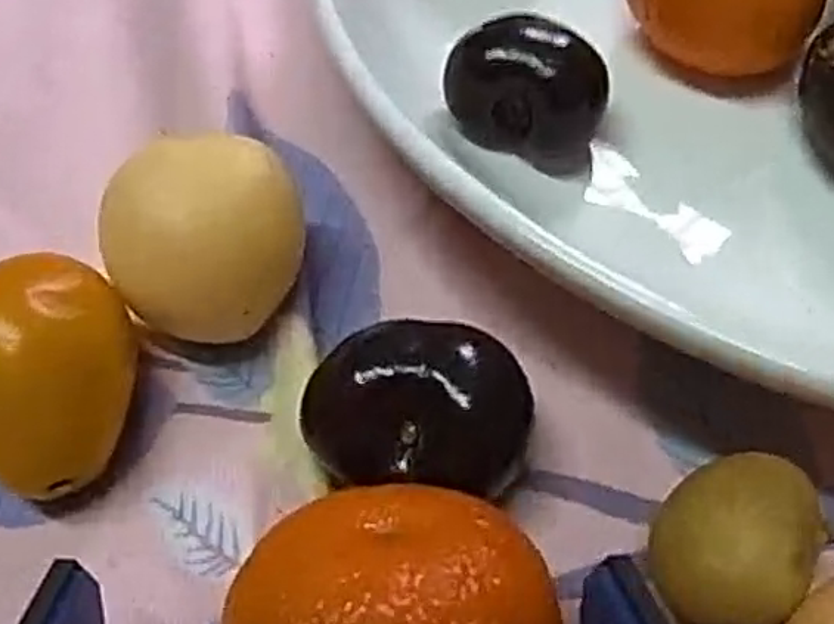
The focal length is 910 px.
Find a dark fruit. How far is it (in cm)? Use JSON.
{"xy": [419, 401], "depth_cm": 13.2}
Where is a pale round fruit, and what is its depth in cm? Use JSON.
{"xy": [198, 223], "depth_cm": 15.3}
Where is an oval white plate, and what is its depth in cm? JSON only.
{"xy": [707, 229], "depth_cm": 16.4}
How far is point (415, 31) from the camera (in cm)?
19.3
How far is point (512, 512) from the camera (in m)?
0.146
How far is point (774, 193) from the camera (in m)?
0.167
